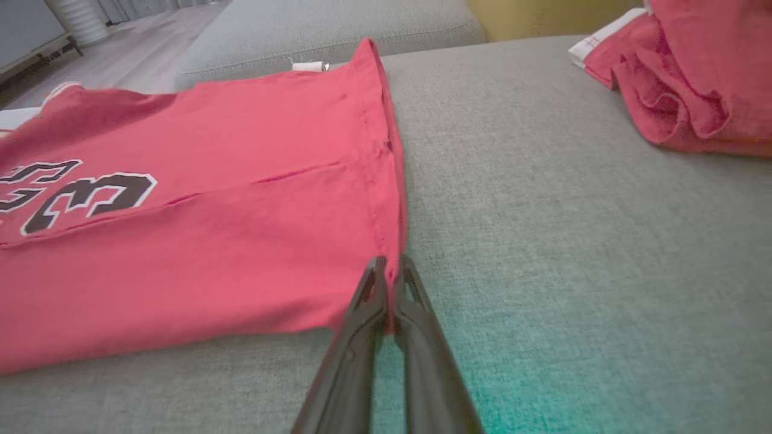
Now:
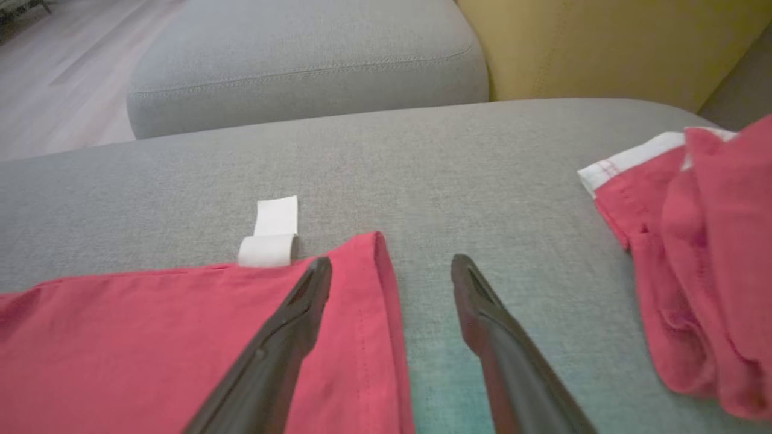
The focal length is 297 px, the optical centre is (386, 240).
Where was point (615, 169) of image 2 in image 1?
[597, 40]
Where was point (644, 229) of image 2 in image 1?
[622, 59]
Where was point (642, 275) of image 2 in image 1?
[625, 86]
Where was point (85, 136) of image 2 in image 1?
hidden
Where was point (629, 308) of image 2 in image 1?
[619, 114]
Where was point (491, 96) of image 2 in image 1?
hidden
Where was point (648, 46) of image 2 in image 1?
[624, 0]
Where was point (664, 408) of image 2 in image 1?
[656, 157]
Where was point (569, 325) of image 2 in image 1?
[572, 123]
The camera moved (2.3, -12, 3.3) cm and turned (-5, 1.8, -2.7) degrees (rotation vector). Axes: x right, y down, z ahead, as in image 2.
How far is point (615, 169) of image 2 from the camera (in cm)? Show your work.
Match in image 1: (597, 40)
Lens distortion: too large to triangulate
Estimated depth ≈ 17.5 cm
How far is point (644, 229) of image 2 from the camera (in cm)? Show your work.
Match in image 1: (622, 59)
Lens distortion: too large to triangulate
Estimated depth ≈ 14.6 cm
